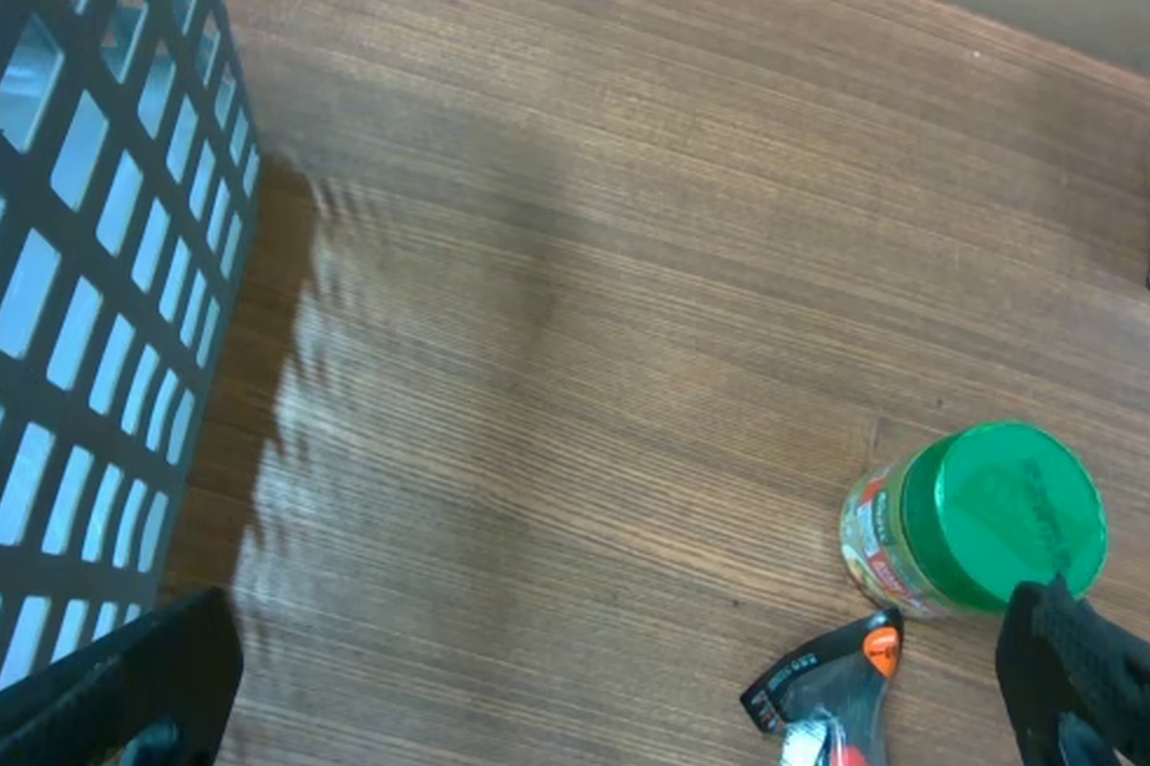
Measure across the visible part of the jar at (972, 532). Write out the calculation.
Real span ≈ 5.9 cm
Edge pixels: (953, 435), (989, 612)
Apparent span = √((989 - 953)² + (612 - 435)²) = 181 px
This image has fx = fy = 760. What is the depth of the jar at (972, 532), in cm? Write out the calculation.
Depth = focal length × real span / apparent span = 760 × 5.9 / 181 = 24.8 cm
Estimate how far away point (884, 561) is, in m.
0.293
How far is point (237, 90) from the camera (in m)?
0.277
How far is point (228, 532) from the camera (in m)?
0.303
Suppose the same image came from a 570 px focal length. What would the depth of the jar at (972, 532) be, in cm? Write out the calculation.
Depth = focal length × real span / apparent span = 570 × 5.9 / 181 = 18.6 cm
